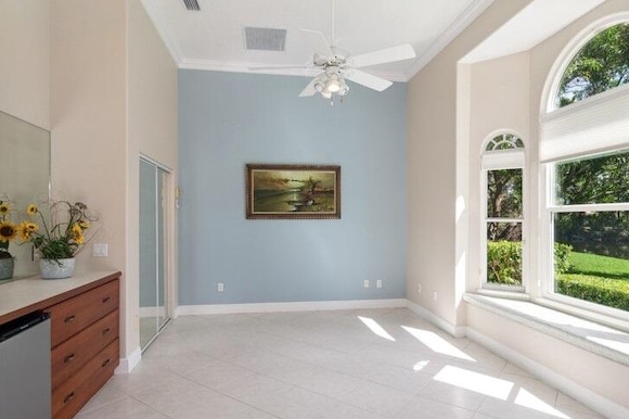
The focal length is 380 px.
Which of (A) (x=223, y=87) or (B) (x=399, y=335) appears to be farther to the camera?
(A) (x=223, y=87)

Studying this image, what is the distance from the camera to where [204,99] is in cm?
533

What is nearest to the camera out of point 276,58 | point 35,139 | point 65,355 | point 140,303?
point 65,355

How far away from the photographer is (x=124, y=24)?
3.34m

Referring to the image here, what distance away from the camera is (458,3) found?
12.4ft

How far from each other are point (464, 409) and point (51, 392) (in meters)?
2.67

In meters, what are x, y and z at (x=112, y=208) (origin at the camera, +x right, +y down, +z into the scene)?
(-1.72, 0.00, 3.30)

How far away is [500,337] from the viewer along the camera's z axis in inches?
146

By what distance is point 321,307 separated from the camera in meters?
5.51

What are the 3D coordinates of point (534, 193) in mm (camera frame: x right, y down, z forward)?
(2225, -159, 3812)

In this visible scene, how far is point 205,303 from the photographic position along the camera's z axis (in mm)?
5298

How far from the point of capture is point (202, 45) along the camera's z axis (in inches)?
190

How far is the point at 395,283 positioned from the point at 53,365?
171 inches

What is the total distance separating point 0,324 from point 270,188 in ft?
12.3

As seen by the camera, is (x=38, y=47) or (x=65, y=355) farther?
(x=38, y=47)

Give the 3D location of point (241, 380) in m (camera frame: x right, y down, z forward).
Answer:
(-0.61, 1.44, 3.21)

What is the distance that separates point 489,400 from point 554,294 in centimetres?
143

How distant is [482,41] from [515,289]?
258 cm

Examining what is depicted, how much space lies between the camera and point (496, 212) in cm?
422

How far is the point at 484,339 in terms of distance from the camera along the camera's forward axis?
3.95 m

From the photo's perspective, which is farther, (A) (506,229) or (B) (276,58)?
(B) (276,58)

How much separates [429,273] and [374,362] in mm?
1741

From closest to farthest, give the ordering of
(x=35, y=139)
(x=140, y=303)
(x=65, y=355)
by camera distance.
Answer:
(x=65, y=355), (x=35, y=139), (x=140, y=303)
